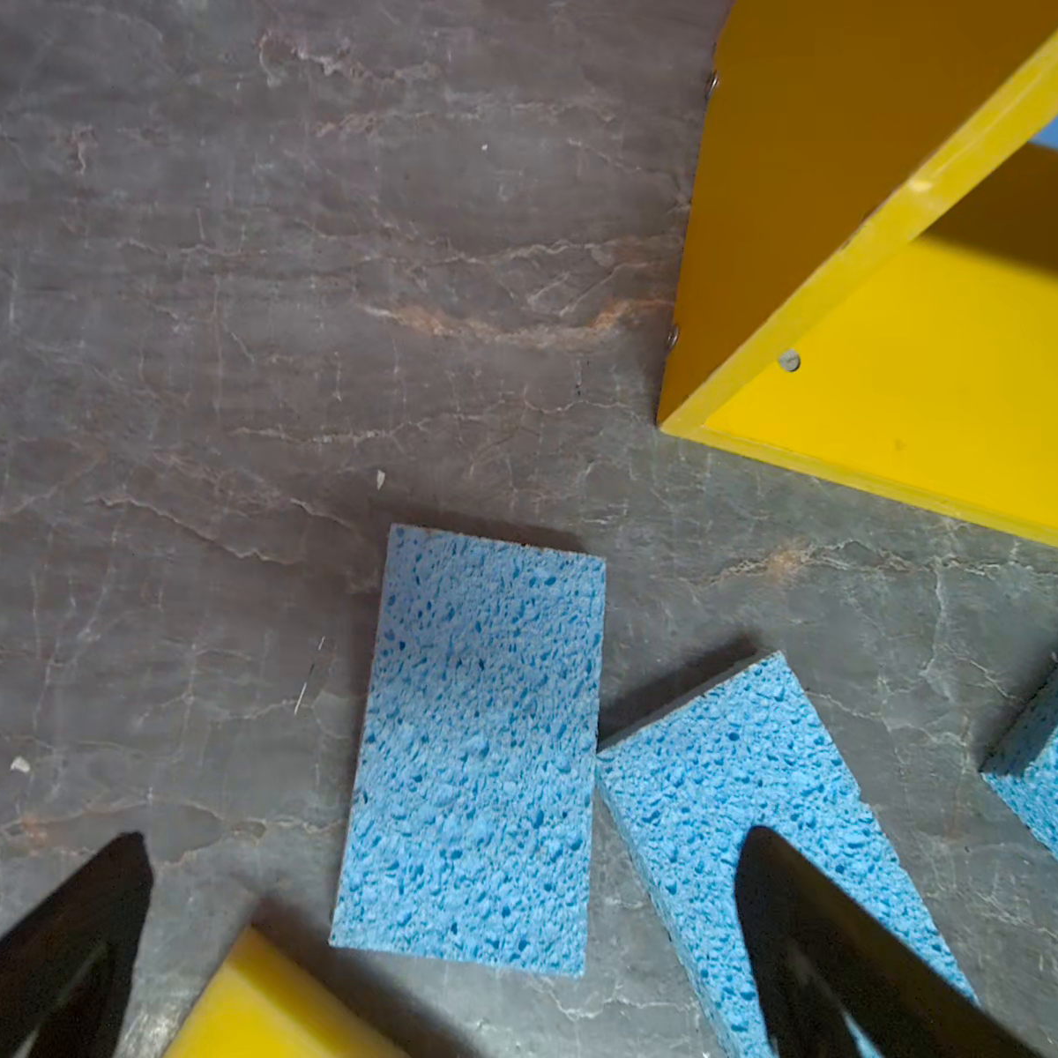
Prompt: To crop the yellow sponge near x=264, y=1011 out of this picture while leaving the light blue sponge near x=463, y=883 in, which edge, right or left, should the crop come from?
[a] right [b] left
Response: [b] left

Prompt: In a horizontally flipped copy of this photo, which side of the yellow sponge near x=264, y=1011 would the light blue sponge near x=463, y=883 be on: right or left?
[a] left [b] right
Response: [a] left

